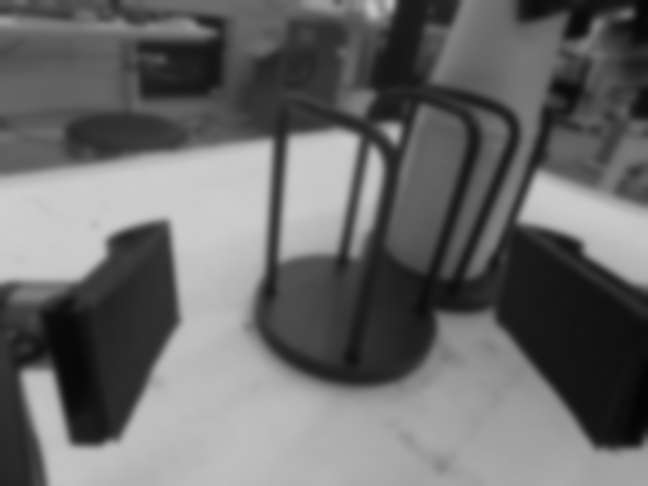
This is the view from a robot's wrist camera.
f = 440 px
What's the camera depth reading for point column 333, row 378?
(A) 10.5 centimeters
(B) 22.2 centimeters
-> (B)
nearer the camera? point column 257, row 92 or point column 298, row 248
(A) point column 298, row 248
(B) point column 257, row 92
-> (A)
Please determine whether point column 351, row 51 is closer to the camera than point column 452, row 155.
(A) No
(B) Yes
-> (A)
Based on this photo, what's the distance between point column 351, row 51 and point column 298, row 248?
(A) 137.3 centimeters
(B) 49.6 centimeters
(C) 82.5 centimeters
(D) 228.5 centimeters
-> (D)
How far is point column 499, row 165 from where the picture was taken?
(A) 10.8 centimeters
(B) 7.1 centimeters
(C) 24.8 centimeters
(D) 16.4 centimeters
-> (C)
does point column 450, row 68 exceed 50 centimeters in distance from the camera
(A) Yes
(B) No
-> (B)
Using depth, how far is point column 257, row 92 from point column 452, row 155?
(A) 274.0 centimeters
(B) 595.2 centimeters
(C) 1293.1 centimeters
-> (A)
